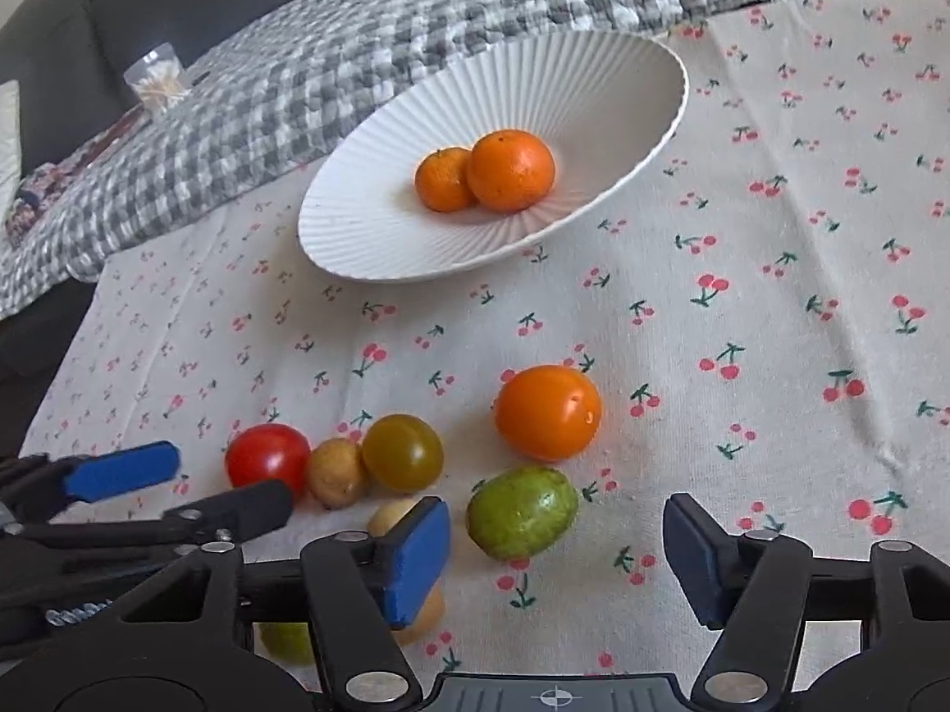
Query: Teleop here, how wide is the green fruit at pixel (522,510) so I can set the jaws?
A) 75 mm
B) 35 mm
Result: B) 35 mm
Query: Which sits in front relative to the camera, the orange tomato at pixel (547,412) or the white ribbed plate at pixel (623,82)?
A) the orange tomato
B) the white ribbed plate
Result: A) the orange tomato
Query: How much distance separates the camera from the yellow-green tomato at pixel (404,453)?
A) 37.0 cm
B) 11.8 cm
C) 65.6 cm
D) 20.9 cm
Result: D) 20.9 cm
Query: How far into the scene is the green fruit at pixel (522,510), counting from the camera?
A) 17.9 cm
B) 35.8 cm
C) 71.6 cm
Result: A) 17.9 cm
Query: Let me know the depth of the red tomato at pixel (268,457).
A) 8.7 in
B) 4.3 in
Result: A) 8.7 in
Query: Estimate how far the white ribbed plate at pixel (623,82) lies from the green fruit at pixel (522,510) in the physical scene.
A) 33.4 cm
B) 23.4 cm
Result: B) 23.4 cm
